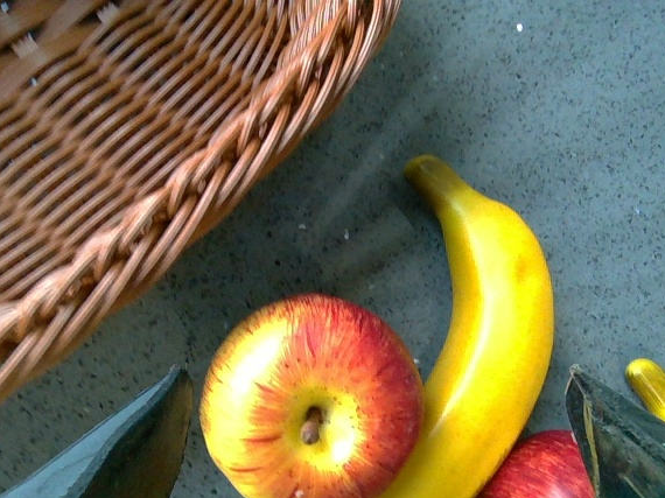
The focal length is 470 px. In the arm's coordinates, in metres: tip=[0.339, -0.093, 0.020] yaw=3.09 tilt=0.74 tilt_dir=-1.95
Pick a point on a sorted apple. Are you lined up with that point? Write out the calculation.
Sorted apple: pixel (313, 401)
Spot straight below the gripper: (327, 378)
Error right in the picture ≈ -0.002 m
Error up in the picture ≈ -0.008 m
Picture right, in the arm's axes = (cos(yaw), sin(yaw)) = (cos(3.09), sin(3.09)) = (-0.999, 0.052)
Picture up, in the arm's axes = (-sin(yaw), cos(yaw)) = (-0.052, -0.999)
Move = error right · picture right + error up · picture up = -0.002 · (-0.999, 0.052) + (-0.008) · (-0.052, -0.999) = (0.002, 0.008) m
Goal = tip + move = (0.339, -0.093) + (0.002, 0.008) = (0.341, -0.085) m
Distance to move = √(0.002² + 0.008²) = 0.008 m
Lined up (within 0.02 m)? 0.008 < 0.02, so yes
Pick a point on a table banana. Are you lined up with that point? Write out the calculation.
Table banana: pixel (483, 385)
Spot straight below the gripper: (327, 378)
Error right in the picture ≈ 0.069 m
Error up in the picture ≈ -0.003 m
Picture right, in the arm's axes = (cos(yaw), sin(yaw)) = (cos(3.09), sin(3.09)) = (-0.999, 0.052)
Picture up, in the arm's axes = (-sin(yaw), cos(yaw)) = (-0.052, -0.999)
Move = error right · picture right + error up · picture up = 0.069 · (-0.999, 0.052) + (-0.003) · (-0.052, -0.999) = (-0.069, 0.007) m
Goal = tip + move = (0.339, -0.093) + (-0.069, 0.007) = (0.270, -0.086) m
Distance to move = √((-0.069)² + 0.007²) = 0.069 m
Lined up (within 0.02 m)? 0.069 ≥ 0.02, so no
